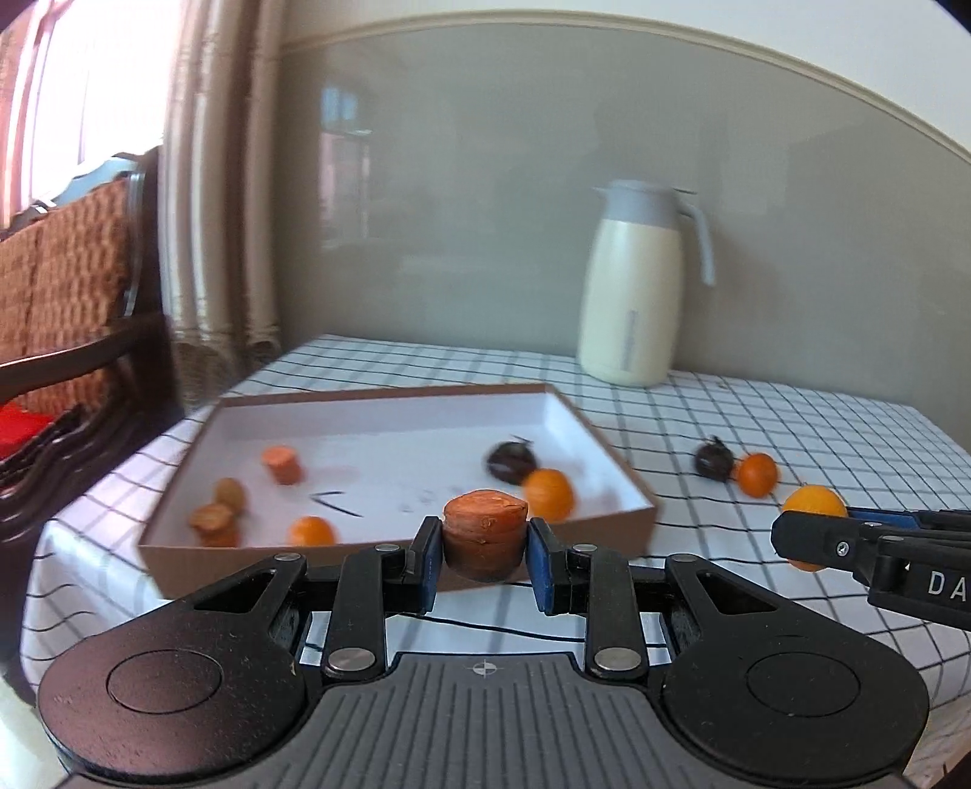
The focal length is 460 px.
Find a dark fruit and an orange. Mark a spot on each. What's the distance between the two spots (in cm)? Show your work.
Dark fruit: pixel (508, 463), depth ≈ 35.9 cm
Orange: pixel (548, 493), depth ≈ 30.4 cm
Offset in the image plane ≈ 2.9 cm
Depth offset = 35.9 - 30.4 = 5.5 cm
Distance = √(offset in the image plane² + depth offset²) = √(2.9² + 5.5²) = 6.2 cm
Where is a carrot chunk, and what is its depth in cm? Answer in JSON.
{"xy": [484, 535], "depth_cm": 13.2}
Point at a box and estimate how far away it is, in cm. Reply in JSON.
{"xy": [632, 522], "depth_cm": 27.3}
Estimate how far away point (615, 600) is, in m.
0.078
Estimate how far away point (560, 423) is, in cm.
43.6
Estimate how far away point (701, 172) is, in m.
0.553
